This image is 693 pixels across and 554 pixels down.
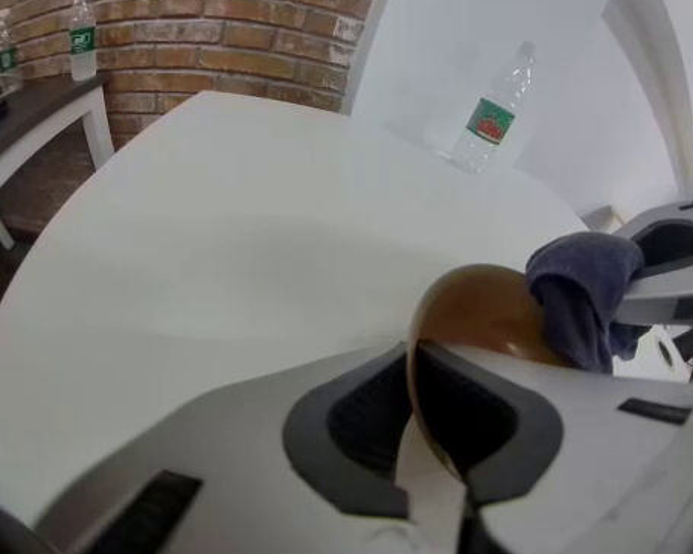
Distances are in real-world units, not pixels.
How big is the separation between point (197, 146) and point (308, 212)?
0.491 feet

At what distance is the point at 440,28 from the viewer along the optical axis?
200mm

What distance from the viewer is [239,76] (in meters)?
0.390

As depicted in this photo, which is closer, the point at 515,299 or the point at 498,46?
the point at 515,299

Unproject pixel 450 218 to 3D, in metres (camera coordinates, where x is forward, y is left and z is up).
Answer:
(0.228, -0.113, 0.063)

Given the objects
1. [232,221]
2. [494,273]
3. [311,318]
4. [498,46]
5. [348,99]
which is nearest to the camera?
[494,273]

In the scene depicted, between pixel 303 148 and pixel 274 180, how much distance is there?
7.4 centimetres

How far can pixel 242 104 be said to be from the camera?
0.279 m

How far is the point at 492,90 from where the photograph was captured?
0.722ft

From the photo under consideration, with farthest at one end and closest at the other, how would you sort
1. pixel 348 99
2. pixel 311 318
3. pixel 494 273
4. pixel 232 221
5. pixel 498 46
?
pixel 348 99
pixel 498 46
pixel 232 221
pixel 311 318
pixel 494 273

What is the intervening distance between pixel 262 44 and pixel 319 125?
309 mm

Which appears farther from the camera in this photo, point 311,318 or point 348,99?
point 348,99

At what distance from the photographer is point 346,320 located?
5.72 inches

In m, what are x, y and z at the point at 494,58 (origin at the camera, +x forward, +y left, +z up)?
(0.223, -0.236, 0.370)

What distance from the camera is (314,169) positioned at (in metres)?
0.223

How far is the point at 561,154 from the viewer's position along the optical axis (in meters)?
0.475

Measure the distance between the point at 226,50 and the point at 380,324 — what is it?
61.2 centimetres

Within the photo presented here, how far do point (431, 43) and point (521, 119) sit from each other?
265 millimetres

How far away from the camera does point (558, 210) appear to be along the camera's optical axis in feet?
1.120

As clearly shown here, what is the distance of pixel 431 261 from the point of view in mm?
187

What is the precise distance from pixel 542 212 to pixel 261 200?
1.473ft

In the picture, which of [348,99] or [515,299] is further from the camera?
[348,99]

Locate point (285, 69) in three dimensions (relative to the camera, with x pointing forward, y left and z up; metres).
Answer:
(0.385, 0.162, 0.444)
